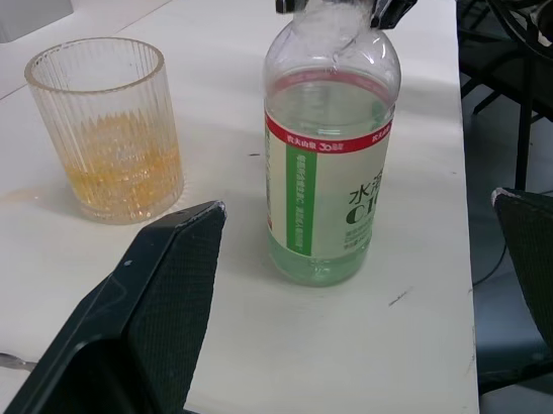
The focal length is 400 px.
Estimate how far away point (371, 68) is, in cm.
15.6
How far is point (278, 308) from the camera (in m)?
0.209
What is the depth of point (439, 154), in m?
0.327
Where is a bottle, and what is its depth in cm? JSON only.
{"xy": [331, 73], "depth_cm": 15.5}
